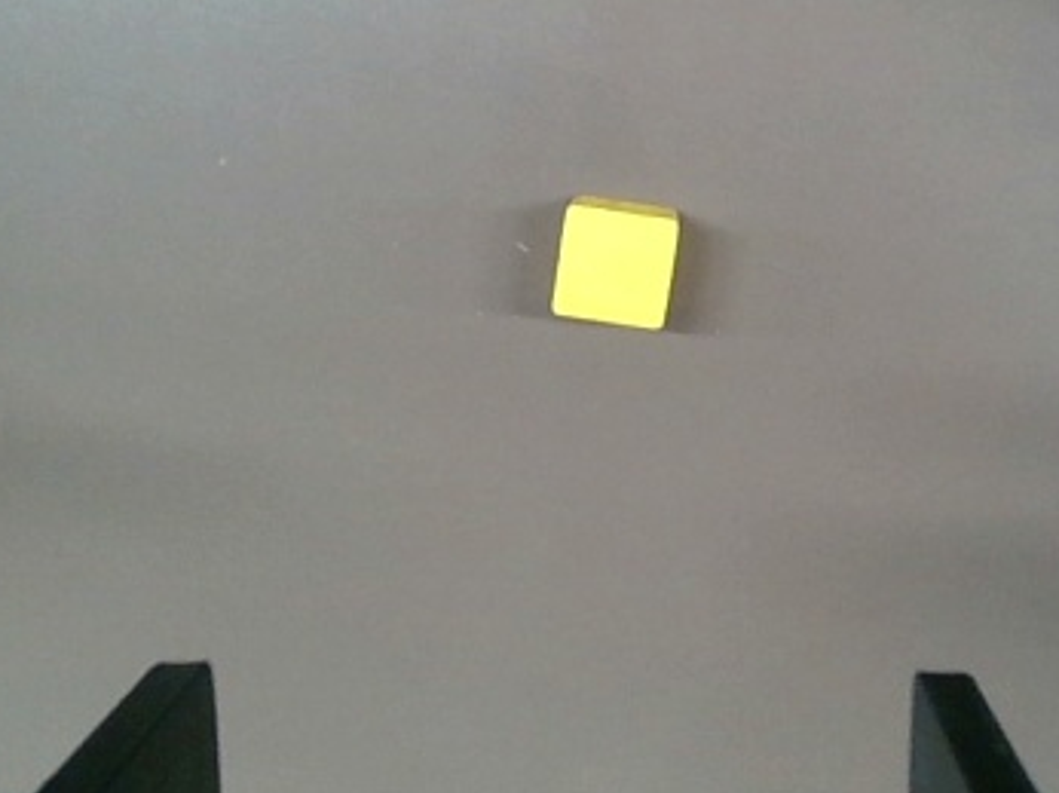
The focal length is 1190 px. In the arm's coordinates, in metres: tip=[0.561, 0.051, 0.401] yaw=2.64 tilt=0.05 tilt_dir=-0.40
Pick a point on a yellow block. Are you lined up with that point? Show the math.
Yellow block: at (622, 243)
Going straight down, the gripper lands at: (660, 308)
Gap right in the image ≈ -0.015 m
Gap up in the image ≈ 0.028 m
Image right, in the arm's axes = (cos(yaw), sin(yaw)) = (cos(2.64), sin(2.64)) = (-0.877, 0.481)
Image up, in the arm's axes = (-sin(yaw), cos(yaw)) = (-0.481, -0.877)
Move = gap right × image right + gap up × image up = -0.015 × (-0.877, 0.481) + 0.028 × (-0.481, -0.877) = (0.000, -0.032) m
Goal = tip + move = (0.561, 0.051) + (0.000, -0.032) = (0.561, 0.019) m
Length of the move = √(0.000² + (-0.032)²) = 0.032 m
Lined up (within 0.02 m)? 0.032 ≥ 0.02, so no
